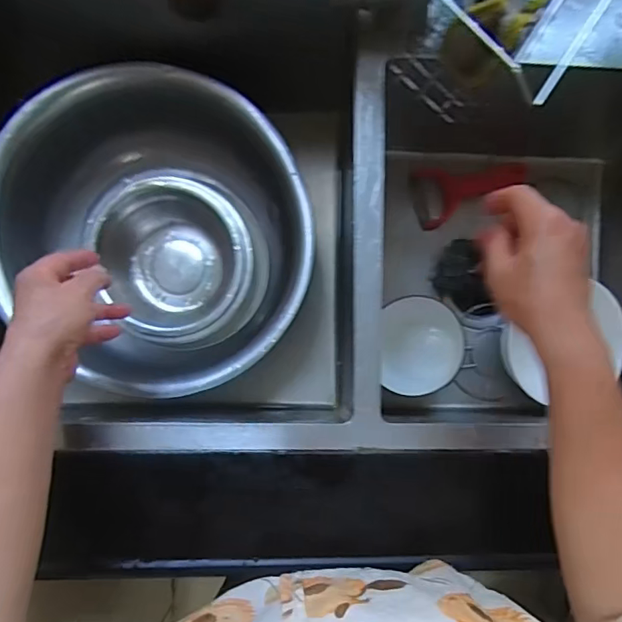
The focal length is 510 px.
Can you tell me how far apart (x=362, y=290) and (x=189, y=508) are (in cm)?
26.5

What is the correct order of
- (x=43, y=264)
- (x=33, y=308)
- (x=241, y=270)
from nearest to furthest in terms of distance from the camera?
1. (x=33, y=308)
2. (x=43, y=264)
3. (x=241, y=270)

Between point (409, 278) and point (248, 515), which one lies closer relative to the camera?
point (248, 515)

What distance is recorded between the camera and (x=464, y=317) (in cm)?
64.5

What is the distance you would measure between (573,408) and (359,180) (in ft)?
0.89

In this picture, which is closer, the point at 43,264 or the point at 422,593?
the point at 422,593

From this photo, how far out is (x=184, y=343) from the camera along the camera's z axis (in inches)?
23.97

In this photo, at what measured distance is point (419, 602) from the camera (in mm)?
285

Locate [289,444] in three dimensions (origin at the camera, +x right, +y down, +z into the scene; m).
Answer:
(-0.018, 0.124, 0.450)

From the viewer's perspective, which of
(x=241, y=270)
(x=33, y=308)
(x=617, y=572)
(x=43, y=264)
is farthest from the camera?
(x=241, y=270)

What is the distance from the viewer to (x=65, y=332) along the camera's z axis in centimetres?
40.5

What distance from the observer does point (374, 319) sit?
0.46 m

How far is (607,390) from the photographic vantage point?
0.32 meters

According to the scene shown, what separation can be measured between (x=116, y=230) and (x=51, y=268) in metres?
0.18

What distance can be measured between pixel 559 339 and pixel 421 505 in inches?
8.63

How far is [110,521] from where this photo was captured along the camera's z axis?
46.5 cm

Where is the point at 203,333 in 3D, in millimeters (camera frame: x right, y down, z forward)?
(-122, 32, 610)

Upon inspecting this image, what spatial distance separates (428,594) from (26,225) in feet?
1.83

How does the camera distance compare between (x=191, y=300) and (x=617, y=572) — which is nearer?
(x=617, y=572)

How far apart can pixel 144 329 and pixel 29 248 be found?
15.9 cm

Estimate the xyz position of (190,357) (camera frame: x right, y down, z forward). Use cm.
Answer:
(-14.1, 6.1, 62.0)

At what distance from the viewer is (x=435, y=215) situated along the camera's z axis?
649 mm

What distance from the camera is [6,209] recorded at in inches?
22.83
